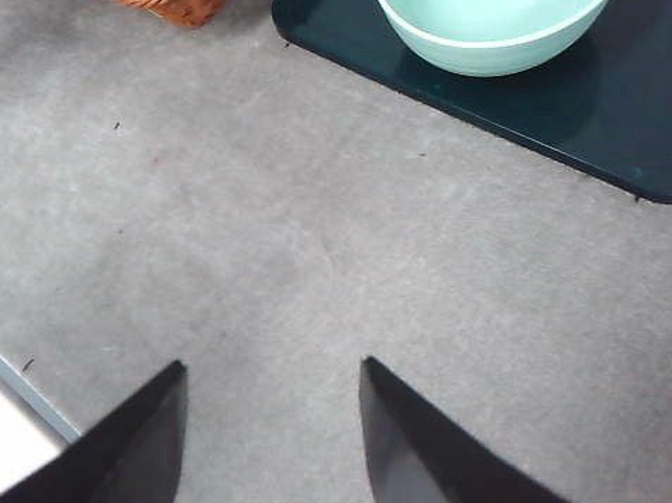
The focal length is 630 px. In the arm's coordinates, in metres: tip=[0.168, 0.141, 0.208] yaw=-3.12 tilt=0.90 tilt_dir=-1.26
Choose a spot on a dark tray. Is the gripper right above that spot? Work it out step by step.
Dark tray: pixel (617, 109)
Going straight down, the gripper lands at: (409, 485)
Offset right in the picture ~ 0.119 m
Offset up in the picture ~ 0.170 m
Picture right, in the arm's axes = (cos(yaw), sin(yaw)) = (cos(-3.12), sin(-3.12)) = (-1.000, -0.022)
Picture up, in the arm's axes = (-sin(yaw), cos(yaw)) = (0.022, -1.000)
Move = offset right * picture right + offset up * picture up = 0.119 * (-1.000, -0.022) + 0.170 * (0.022, -1.000) = (-0.115, -0.173) m
Target = tip + move = (0.168, 0.141) + (-0.115, -0.173) = (0.053, -0.032) m
Length of the move = sqrt((-0.115)**2 + (-0.173)**2) = 0.208 m
Lined up (within 0.02 m)? 0.208 >= 0.02, so no
